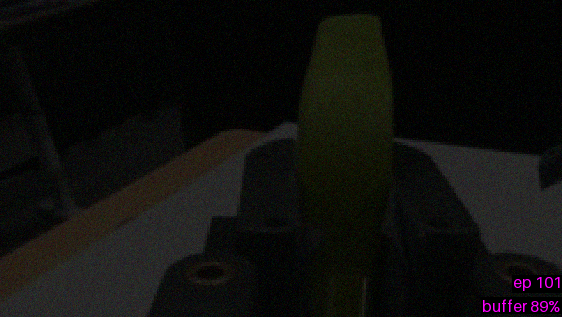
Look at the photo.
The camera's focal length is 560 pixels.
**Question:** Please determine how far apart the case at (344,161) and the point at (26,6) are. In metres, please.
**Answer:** 1.493

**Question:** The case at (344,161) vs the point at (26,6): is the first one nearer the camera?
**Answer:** yes

